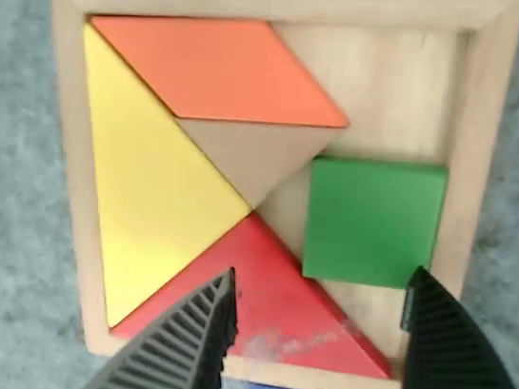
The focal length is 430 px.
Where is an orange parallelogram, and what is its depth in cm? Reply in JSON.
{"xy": [218, 72], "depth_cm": 11.0}
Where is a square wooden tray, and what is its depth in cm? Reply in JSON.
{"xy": [487, 143], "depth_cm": 10.6}
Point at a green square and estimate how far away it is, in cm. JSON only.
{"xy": [373, 221], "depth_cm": 11.6}
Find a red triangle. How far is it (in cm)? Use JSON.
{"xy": [268, 308], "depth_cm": 13.1}
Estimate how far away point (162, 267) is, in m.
0.13
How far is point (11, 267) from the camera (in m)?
0.14
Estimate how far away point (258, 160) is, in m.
0.12
